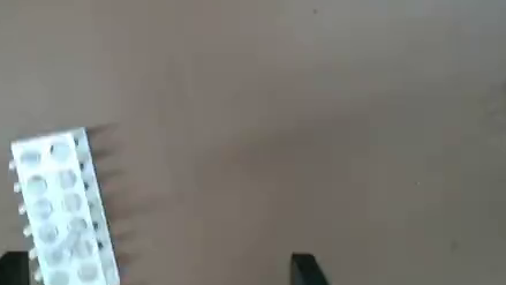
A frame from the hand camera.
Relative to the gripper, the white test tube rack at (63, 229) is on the left.
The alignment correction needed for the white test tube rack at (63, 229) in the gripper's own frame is 0.137 m left and 0.124 m down.
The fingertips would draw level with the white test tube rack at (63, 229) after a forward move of 0.339 m.
